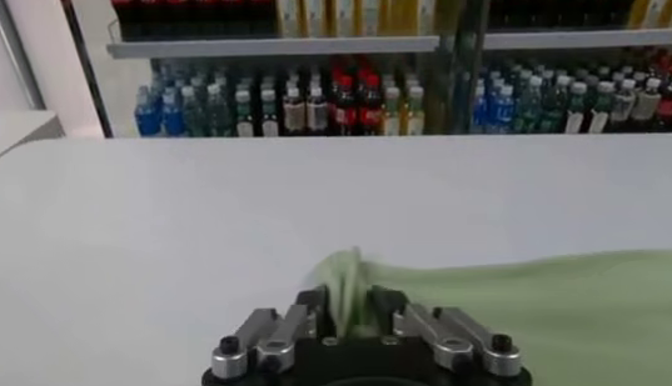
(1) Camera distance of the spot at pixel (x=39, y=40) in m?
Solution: 1.71 m.
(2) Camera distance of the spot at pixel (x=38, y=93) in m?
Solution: 1.80 m.
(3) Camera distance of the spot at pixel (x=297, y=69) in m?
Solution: 1.18 m.
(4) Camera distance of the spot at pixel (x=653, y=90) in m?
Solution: 1.06 m.
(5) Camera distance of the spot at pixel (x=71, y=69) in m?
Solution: 1.79 m.
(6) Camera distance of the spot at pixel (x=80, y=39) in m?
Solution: 0.97 m.
